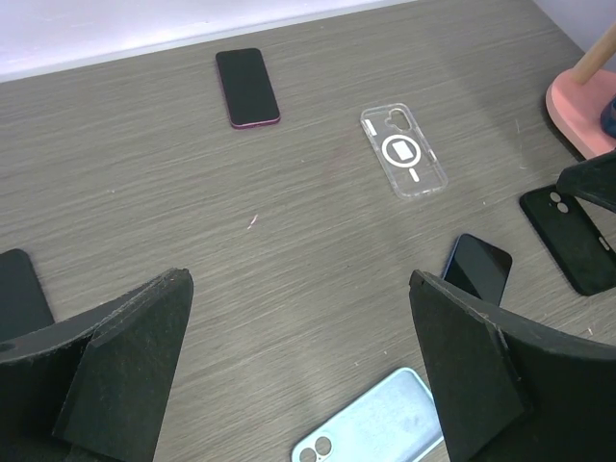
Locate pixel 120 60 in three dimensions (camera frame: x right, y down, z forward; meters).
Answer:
(-0.279, -0.256, 0.555)

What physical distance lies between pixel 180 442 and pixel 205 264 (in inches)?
7.05

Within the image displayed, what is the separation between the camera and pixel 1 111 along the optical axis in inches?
19.46

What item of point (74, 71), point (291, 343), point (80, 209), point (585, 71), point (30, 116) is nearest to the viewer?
point (291, 343)

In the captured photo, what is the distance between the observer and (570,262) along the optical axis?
0.470 m

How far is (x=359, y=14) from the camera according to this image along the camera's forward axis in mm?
659

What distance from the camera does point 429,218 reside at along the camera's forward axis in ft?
1.593

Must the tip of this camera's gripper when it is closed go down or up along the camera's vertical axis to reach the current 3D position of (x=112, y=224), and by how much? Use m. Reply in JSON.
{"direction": "up", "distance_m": 0.028}

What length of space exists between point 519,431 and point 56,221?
0.494m

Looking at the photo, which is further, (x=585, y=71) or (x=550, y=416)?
(x=585, y=71)

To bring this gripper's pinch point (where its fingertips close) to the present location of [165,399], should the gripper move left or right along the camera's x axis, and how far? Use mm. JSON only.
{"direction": "left", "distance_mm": 43}

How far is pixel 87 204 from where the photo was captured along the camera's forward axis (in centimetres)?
44.7

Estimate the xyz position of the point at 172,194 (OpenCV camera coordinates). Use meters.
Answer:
(-0.168, -0.047, 0.465)

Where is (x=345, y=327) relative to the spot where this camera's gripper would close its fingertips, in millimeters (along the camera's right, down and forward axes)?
(43, 85, 264)

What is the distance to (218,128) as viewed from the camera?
1.694 feet

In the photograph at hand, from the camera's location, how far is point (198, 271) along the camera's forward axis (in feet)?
1.394

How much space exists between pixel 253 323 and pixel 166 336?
11.42 inches

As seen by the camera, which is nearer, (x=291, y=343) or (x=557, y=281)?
(x=291, y=343)

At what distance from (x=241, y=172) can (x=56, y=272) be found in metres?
0.238

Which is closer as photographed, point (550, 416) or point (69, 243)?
point (550, 416)

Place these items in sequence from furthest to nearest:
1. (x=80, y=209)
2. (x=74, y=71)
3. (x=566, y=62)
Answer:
(x=566, y=62)
(x=74, y=71)
(x=80, y=209)

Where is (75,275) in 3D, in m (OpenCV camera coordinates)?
(-0.255, 0.047, 0.409)

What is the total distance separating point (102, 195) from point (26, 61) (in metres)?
0.257

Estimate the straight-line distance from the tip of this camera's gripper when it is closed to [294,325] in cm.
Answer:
27.2

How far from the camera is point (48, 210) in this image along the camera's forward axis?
0.439 metres

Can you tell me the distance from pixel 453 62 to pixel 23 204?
25.92 inches

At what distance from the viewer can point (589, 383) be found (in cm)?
5.7
